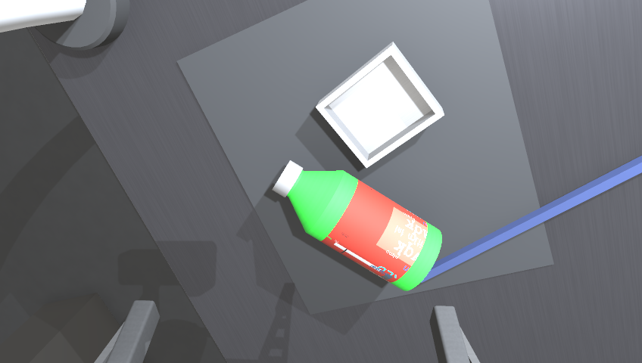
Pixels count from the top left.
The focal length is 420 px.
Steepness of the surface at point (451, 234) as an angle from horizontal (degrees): 0
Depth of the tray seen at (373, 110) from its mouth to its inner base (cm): 1.6
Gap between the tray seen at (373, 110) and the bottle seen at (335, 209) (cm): 1.3
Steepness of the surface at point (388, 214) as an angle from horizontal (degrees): 65
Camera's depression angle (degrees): 62
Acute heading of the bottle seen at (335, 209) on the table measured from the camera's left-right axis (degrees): 31
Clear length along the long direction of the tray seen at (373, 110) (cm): 6.7
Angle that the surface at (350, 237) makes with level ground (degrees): 3
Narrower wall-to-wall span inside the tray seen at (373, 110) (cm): 5.8
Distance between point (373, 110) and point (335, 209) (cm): 8.9
